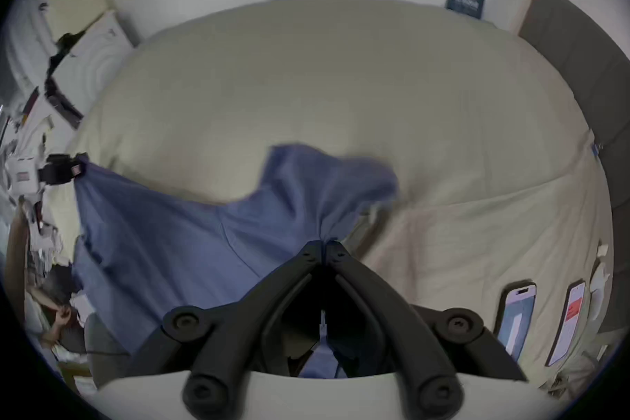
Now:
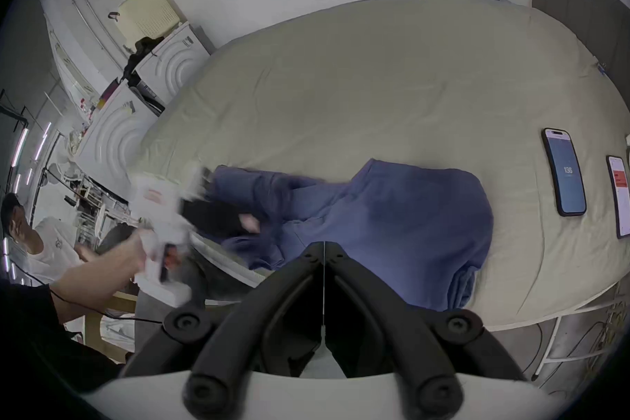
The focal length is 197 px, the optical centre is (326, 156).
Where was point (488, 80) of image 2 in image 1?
[457, 203]
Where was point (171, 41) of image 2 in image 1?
[92, 36]
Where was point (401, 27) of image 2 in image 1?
[339, 52]
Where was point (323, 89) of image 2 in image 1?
[191, 181]
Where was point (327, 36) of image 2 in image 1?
[234, 56]
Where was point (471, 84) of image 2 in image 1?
[426, 215]
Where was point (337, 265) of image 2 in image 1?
on the gripper
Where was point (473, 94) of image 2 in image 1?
[424, 240]
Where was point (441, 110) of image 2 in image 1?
hidden
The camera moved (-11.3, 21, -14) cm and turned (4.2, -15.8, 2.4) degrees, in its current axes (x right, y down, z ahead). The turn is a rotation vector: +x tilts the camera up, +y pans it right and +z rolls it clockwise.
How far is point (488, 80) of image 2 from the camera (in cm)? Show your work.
In image 1: (457, 203)
Lens distortion: too large to triangulate
Depth by eye ≈ 28.2 cm
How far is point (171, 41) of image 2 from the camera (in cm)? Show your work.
In image 1: (92, 36)
Lens distortion: too large to triangulate
Depth by eye ≈ 93.3 cm
